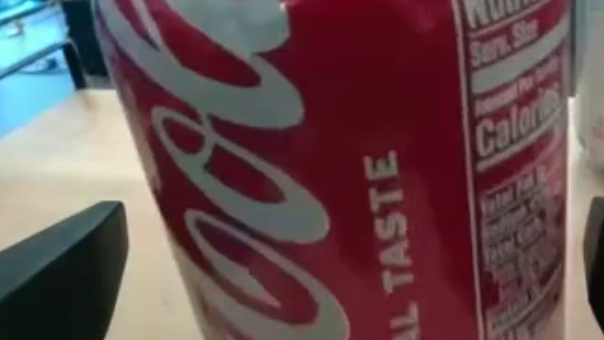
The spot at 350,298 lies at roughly 7 cm from the camera.
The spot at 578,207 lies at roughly 20 cm from the camera.
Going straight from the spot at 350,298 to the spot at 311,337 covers 1 cm.
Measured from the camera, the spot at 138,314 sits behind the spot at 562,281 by 10 cm.
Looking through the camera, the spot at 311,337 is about 8 cm away.
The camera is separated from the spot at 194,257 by 8 cm.
